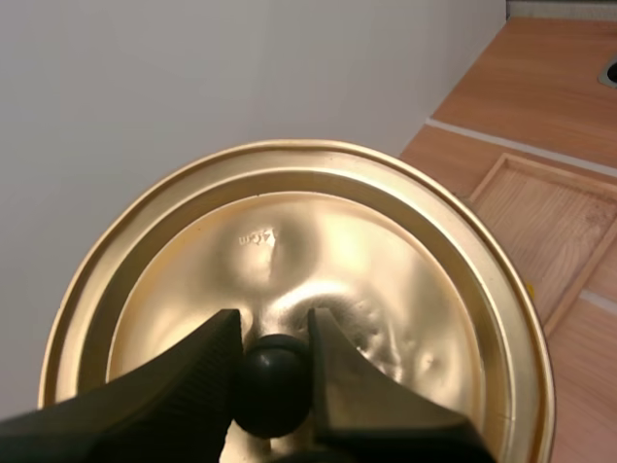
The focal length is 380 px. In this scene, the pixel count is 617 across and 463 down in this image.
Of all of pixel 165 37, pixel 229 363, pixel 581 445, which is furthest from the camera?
pixel 581 445

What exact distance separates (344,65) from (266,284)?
0.380m

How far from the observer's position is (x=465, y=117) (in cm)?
56.0

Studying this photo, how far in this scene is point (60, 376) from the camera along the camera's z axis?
132 mm

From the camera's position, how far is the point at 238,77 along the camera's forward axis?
1.161ft

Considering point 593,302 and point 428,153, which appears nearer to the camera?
point 593,302

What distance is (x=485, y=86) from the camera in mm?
573

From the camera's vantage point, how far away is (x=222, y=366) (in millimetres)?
105

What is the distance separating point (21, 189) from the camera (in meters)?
0.272

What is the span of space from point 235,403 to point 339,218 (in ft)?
0.233

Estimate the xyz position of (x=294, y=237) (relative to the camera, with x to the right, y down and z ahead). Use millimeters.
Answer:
(-5, 2, 141)

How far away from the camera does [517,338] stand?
0.117 meters

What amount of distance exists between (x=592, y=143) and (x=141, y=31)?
1.705 feet

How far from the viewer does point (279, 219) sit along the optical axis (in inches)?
5.64

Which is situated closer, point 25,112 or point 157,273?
point 157,273

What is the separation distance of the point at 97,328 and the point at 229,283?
50 mm

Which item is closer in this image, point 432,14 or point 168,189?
point 168,189

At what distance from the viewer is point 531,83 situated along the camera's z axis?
543 mm

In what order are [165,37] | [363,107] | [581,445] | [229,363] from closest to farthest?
[229,363] < [165,37] < [581,445] < [363,107]

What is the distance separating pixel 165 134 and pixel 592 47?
0.600 metres

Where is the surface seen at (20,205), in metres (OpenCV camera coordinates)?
(-0.210, -0.019, 0.277)

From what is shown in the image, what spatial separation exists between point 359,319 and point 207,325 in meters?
0.052

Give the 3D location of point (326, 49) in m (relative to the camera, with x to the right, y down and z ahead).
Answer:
(0.020, -0.202, 0.415)
